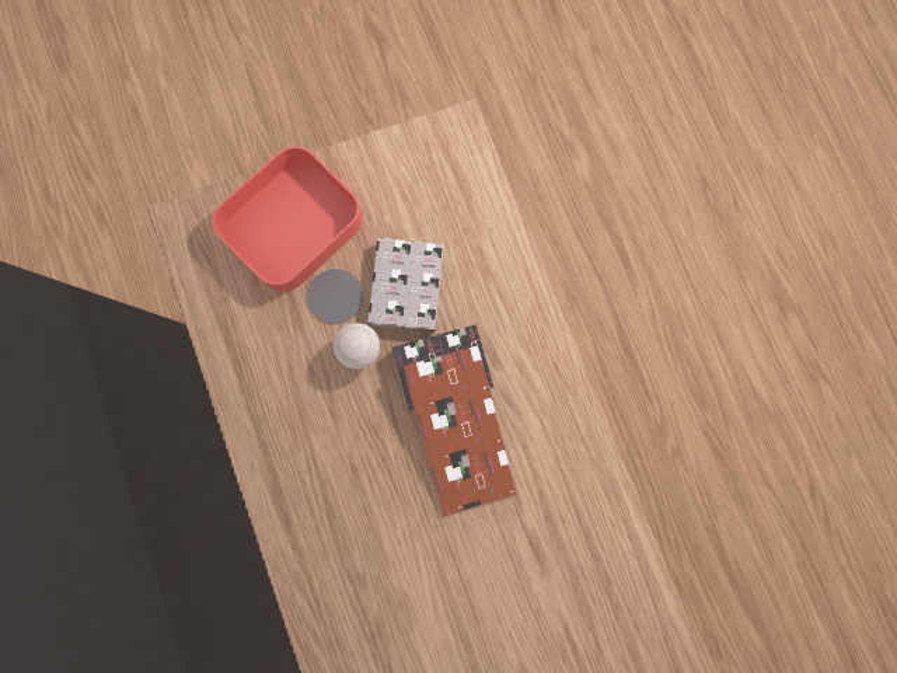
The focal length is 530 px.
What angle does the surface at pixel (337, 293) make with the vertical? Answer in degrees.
90
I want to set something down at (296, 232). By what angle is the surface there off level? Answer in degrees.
0
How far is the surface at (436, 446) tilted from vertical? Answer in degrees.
78
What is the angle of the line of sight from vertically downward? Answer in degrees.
8
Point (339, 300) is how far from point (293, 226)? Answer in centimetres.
14.9
